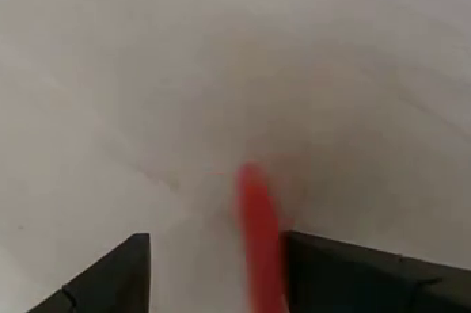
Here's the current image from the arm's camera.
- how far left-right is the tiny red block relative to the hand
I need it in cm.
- Right 0.9cm
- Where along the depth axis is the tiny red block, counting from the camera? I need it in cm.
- Approximately 10.9cm
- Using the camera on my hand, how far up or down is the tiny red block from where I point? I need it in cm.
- Down 0.5cm
